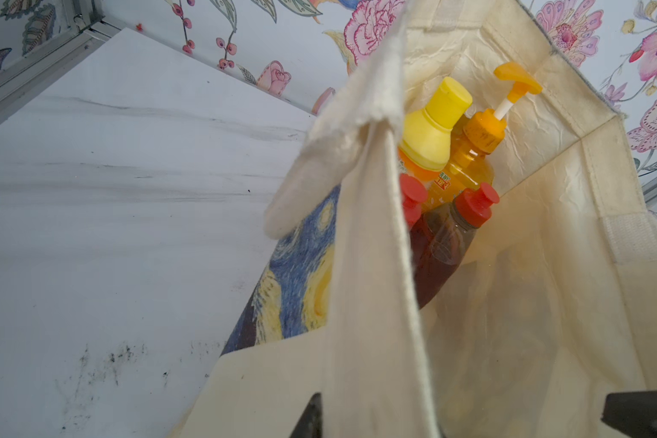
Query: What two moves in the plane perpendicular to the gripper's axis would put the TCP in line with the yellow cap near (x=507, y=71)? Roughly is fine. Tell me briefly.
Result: You'd move 11 centimetres right and 10 centimetres up.
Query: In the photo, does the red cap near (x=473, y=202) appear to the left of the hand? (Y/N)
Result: N
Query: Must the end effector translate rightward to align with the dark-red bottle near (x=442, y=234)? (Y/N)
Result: Y
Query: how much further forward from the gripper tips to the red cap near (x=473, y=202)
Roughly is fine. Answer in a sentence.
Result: Along the gripper's pointing direction, the red cap near (x=473, y=202) lies ahead of the fingertips by 15 centimetres.
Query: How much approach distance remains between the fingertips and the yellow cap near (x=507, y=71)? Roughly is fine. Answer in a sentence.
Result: The yellow cap near (x=507, y=71) lies ahead of the gripper tips, along the gripper axis, by 19 centimetres.
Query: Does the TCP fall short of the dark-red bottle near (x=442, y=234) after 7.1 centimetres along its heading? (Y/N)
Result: Y
